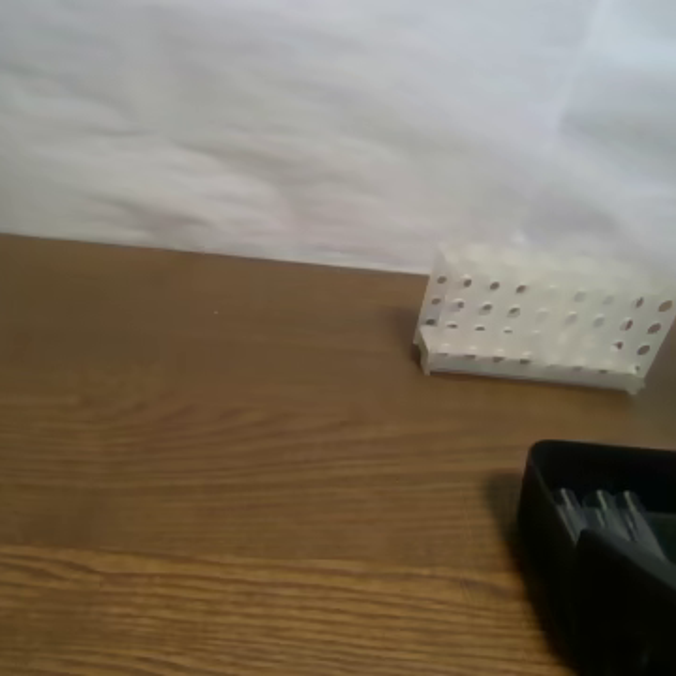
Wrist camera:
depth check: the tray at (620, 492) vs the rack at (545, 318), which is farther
the rack
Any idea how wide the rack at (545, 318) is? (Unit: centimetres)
10.2 cm
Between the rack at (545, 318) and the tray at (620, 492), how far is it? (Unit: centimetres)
14.9 cm
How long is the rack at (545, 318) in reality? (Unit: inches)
7.5 in
